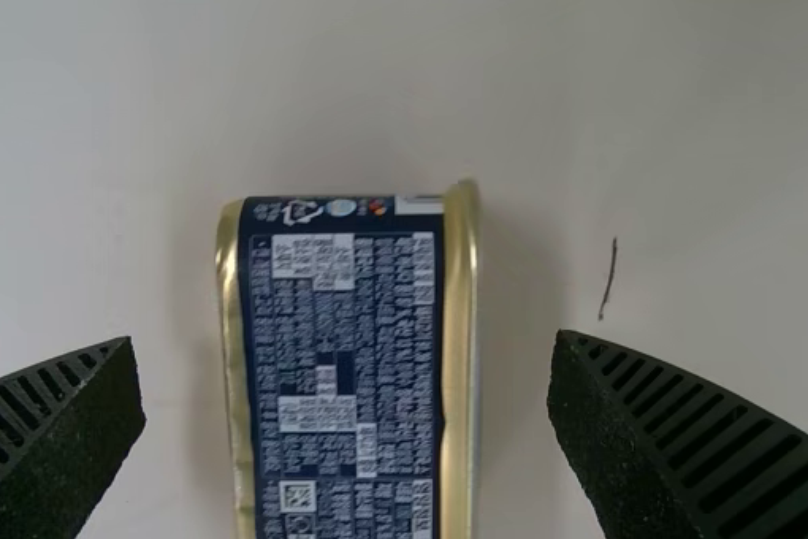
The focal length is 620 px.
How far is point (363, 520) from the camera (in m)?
0.13
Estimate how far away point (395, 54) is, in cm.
15.7
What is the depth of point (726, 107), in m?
0.17
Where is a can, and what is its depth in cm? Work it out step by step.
Position in the image: (352, 365)
Edges: (227, 400), (478, 401)
Apparent span = √((478 - 227)² + (401 - 400)²) = 251 px
Physical span ≈ 5.0 cm
Distance = focal length · physical span / apparent span = 620 · 5.0 / 251 = 12.4 cm
